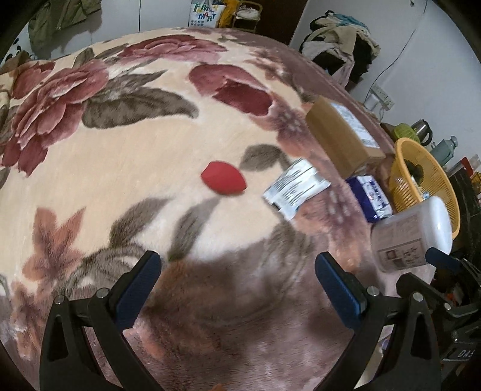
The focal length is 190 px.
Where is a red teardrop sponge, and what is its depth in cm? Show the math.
Pixel: (224, 179)
Endpoints: (214, 192), (234, 166)
Size in the image = √((234 − 214)² + (192 − 166)²) = 33 px
True size ≈ 4.2 cm
Distance = focal length × true size ÷ size in the image = 190 × 4.2 ÷ 33 = 24.2 cm
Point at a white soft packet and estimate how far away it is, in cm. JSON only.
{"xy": [295, 188], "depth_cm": 23.7}
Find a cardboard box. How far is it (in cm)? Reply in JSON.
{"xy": [343, 135], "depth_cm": 29.6}
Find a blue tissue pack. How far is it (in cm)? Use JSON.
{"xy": [371, 196], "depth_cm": 28.5}
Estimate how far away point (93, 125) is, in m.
0.269
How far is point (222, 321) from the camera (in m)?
0.177
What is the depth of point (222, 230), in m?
0.222
